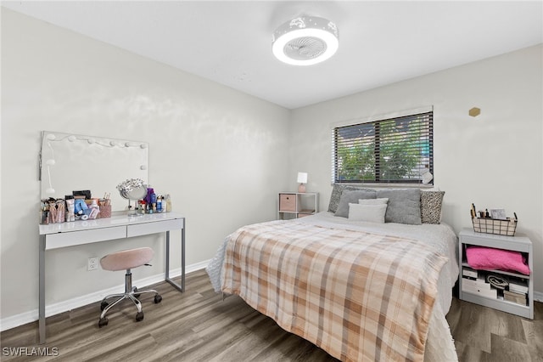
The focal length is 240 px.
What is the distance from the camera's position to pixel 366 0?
186 centimetres

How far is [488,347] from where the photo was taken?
1.71m

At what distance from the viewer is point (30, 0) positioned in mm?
1895

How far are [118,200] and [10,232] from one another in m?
0.80

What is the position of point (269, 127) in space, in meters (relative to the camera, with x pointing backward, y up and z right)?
(-4.24, 0.92, -0.04)

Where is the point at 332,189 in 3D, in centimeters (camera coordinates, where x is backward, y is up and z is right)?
(-402, -15, 99)

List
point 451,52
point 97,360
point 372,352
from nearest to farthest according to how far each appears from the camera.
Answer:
point 372,352 < point 97,360 < point 451,52

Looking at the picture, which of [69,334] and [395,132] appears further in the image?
[395,132]

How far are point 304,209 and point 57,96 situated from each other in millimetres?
3566

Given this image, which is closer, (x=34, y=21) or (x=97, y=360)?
(x=97, y=360)

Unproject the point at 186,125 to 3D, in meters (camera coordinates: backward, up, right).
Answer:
(-3.10, 0.70, -1.08)

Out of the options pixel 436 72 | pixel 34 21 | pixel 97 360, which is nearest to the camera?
pixel 97 360

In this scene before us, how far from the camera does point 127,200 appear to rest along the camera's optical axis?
2633 millimetres

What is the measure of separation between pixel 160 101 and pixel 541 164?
160 inches

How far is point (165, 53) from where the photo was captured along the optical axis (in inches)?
105

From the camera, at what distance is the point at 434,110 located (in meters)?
3.05

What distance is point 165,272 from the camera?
2.91 meters

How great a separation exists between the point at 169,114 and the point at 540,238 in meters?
4.14

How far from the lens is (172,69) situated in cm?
297

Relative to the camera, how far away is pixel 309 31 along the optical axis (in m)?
1.90

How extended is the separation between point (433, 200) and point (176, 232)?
9.93 feet

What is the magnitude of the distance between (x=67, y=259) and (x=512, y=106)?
4653 mm

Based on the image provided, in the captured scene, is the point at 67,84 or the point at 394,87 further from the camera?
the point at 394,87
